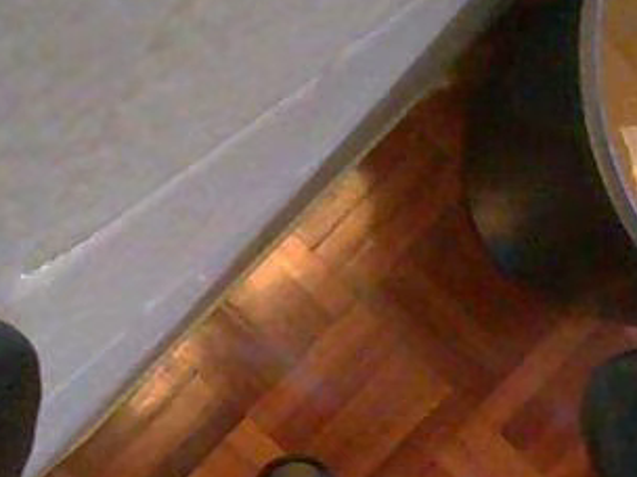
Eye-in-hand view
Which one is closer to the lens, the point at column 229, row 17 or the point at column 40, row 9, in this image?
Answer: point at column 40, row 9
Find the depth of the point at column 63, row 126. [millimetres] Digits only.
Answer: 93
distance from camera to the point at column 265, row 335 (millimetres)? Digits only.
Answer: 622
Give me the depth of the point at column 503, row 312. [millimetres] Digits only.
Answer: 649
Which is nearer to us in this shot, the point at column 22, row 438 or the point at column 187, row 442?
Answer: point at column 22, row 438
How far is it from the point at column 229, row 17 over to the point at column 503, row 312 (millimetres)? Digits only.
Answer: 563
